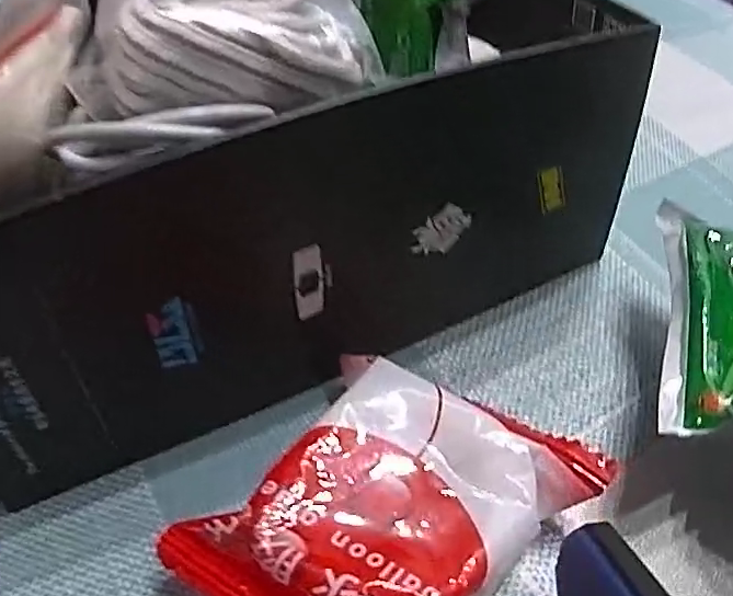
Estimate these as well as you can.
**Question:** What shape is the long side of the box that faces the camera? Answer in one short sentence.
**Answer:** The side of the box is rectangular.

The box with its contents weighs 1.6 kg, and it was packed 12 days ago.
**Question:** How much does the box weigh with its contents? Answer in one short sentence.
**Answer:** The box with its contents weighs 1.6 kg.

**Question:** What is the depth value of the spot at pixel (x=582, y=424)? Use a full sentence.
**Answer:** The spot at pixel (x=582, y=424) sits 15.2 cm from the camera.

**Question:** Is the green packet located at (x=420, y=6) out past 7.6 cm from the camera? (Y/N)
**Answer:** Y.

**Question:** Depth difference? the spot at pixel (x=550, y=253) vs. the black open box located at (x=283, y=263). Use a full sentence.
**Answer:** Behind the black open box located at (x=283, y=263), at a greater camera distance, sits the spot at pixel (x=550, y=253), by 4.9 cm.

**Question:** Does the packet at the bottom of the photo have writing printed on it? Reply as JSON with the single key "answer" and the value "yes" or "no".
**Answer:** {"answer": "yes"}

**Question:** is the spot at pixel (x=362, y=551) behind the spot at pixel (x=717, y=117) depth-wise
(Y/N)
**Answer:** N.

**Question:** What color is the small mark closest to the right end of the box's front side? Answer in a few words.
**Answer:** It is yellow.

